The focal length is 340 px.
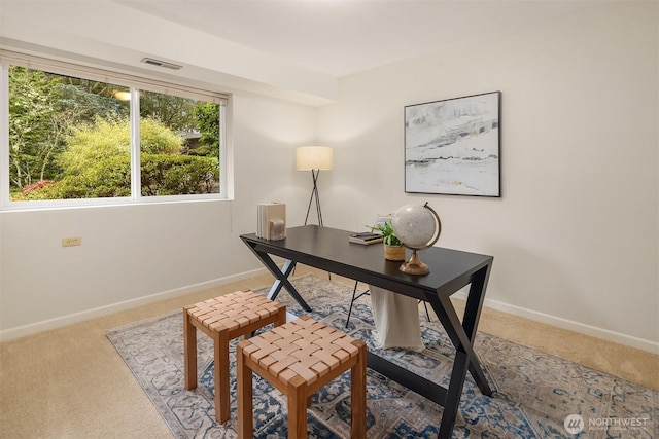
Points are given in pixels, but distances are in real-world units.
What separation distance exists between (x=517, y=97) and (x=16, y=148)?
3869 mm

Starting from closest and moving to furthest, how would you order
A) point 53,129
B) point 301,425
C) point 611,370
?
point 301,425 → point 611,370 → point 53,129

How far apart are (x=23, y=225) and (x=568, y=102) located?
13.3ft

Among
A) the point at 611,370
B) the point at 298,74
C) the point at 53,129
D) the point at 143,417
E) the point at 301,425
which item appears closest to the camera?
the point at 301,425

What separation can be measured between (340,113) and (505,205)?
2150mm

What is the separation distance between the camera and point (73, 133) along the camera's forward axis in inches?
107

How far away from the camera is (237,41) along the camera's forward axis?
2963 millimetres

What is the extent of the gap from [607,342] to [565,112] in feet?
5.50

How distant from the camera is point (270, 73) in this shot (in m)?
3.31

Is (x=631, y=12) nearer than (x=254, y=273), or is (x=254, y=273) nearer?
(x=631, y=12)

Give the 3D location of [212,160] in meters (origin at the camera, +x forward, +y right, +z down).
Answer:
(3.65, -1.27, -0.64)

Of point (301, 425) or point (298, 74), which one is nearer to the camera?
point (301, 425)

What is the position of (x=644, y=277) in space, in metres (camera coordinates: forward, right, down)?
(2.26, 2.12, 0.39)

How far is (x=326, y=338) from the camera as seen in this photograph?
1525 mm

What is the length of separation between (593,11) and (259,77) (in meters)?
2.66

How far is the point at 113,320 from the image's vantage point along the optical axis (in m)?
2.72

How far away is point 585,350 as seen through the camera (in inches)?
88.8

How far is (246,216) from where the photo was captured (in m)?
3.75

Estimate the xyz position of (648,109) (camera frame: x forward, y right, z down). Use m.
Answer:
(2.17, 2.06, -0.71)

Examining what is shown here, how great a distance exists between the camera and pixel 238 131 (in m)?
3.60

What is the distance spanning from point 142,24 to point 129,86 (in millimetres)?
704

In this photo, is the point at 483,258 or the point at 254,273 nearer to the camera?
the point at 483,258

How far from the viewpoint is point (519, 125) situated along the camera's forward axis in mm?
2691
